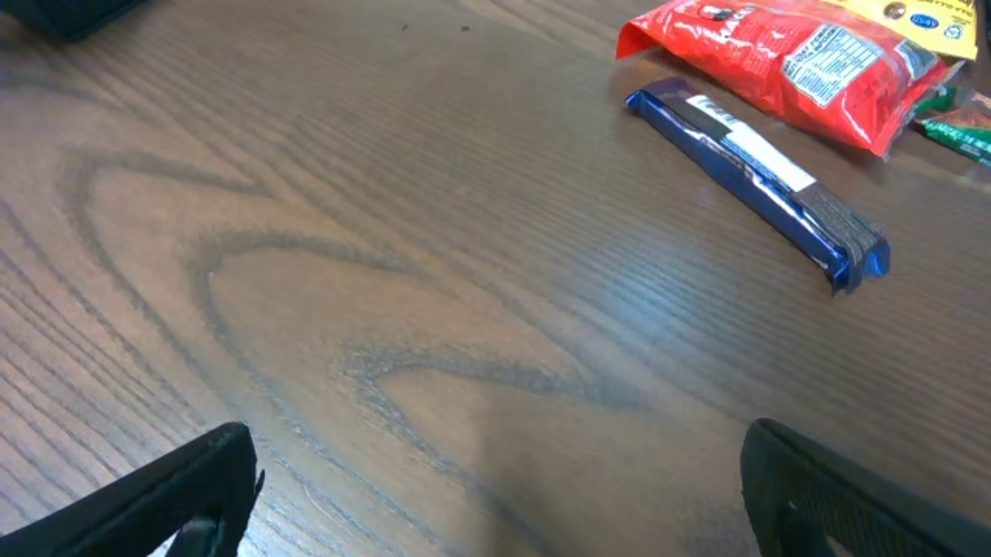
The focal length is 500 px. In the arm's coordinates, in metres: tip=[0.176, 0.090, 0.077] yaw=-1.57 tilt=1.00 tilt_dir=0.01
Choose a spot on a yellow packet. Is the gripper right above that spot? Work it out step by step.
Yellow packet: pixel (945, 25)
Going straight down, the gripper lands at: (494, 520)
Error right in the image ~ 0.263 m
Error up in the image ~ 0.262 m
Image right, in the arm's axes = (cos(yaw), sin(yaw)) = (cos(-1.57), sin(-1.57)) = (0.001, -1.000)
Image up, in the arm's axes = (-sin(yaw), cos(yaw)) = (1.000, 0.001)
Move = error right * image right + error up * image up = 0.263 * (0.001, -1.000) + 0.262 * (1.000, 0.001) = (0.262, -0.263) m
New position = tip + move = (0.176, 0.090) + (0.262, -0.263) = (0.438, -0.173) m
Length of the move = sqrt(0.262**2 + (-0.263)**2) = 0.371 m
Lined up (within 0.02 m)? 0.371 >= 0.02, so no
